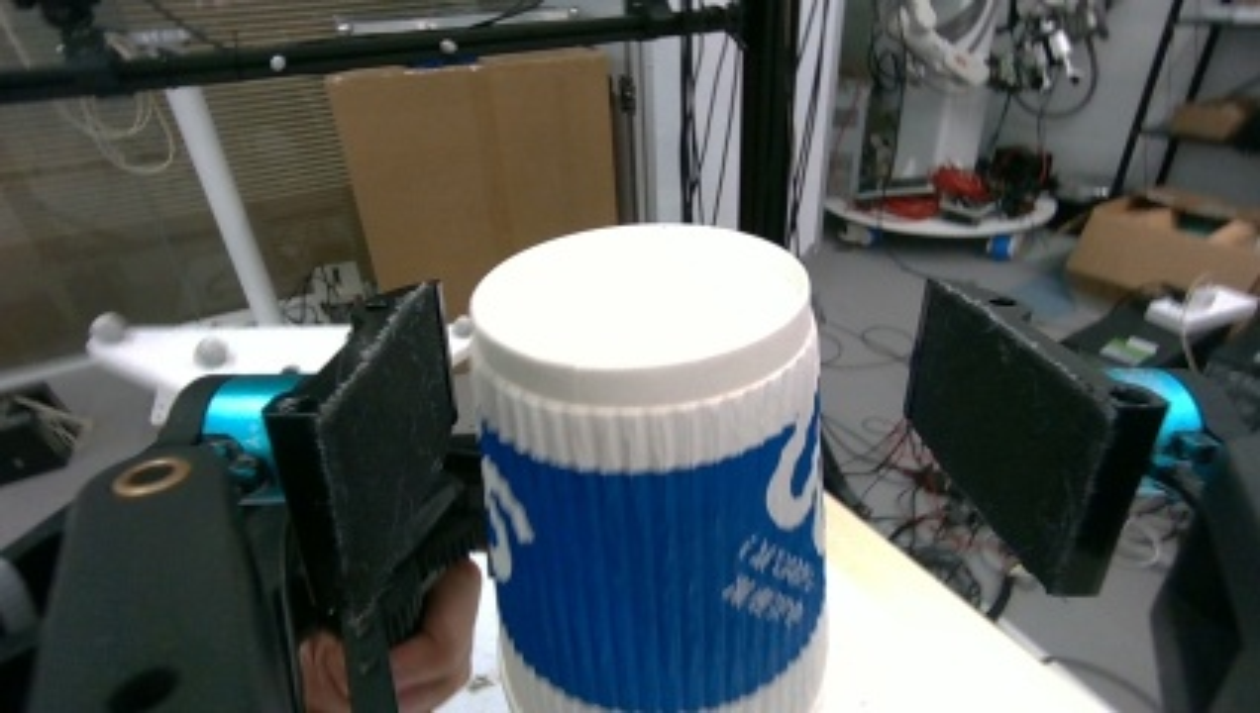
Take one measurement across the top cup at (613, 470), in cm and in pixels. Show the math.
Real size ≈ 5.5 cm
Endpoints: (482, 475), (817, 464)
Apparent size = √((817 − 482)² + (475 − 464)²) = 335 px
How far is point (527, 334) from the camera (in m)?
0.10
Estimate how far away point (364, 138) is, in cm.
158.7
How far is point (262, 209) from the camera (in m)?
2.08
